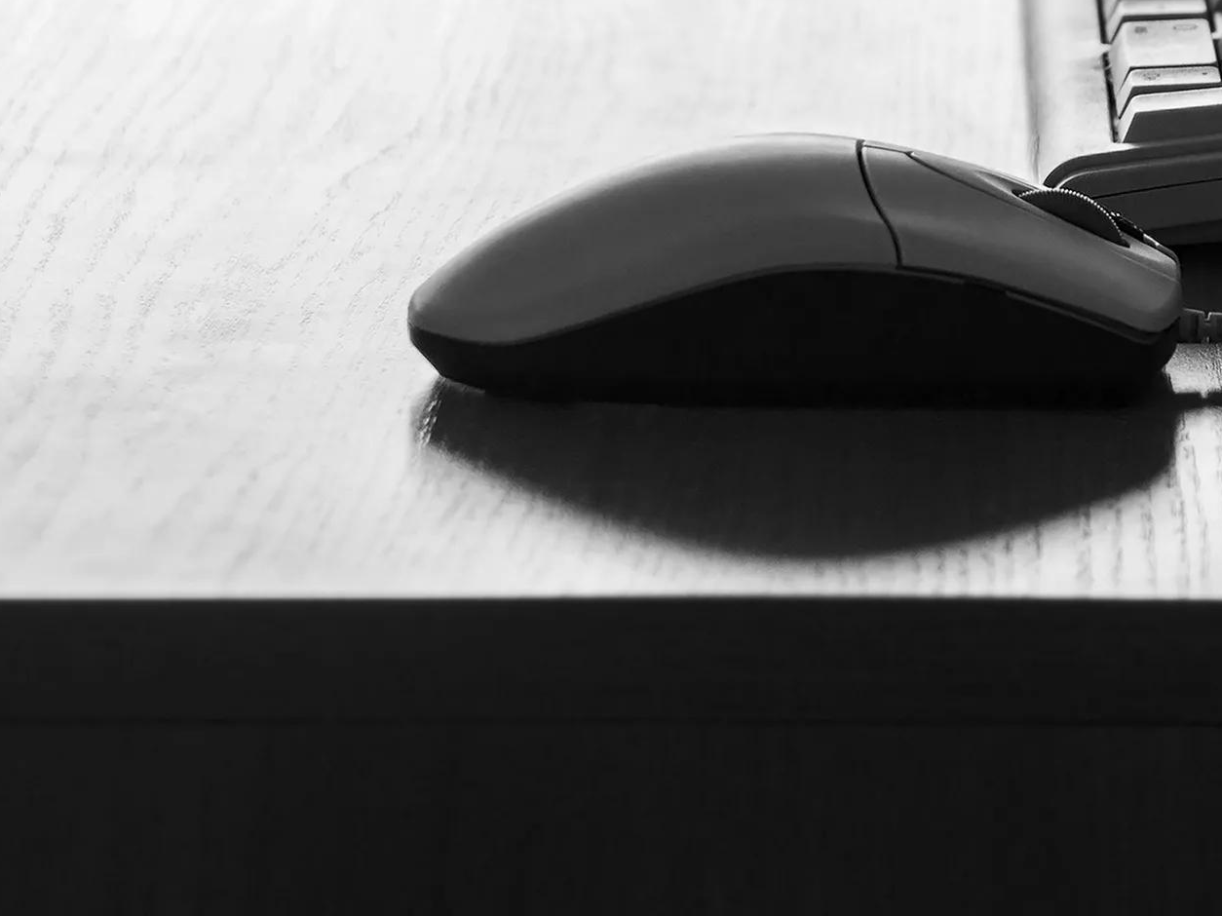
[request] Taking depth into account, what's the distance between the computer mouse located at (806, 285) and pixel (197, 104)?
[reply] Around 6.7 inches.
[request] Depth to the computer mouse located at (806, 285), please.
[reply] Somewhere near 37.4 inches.
[request] Pixel (1067, 55) closer than 100 inches to the lens?
[reply] Yes
[request] Distance of pixel (1162, 118) from the lens?
[reply] The depth is 39.7 inches.
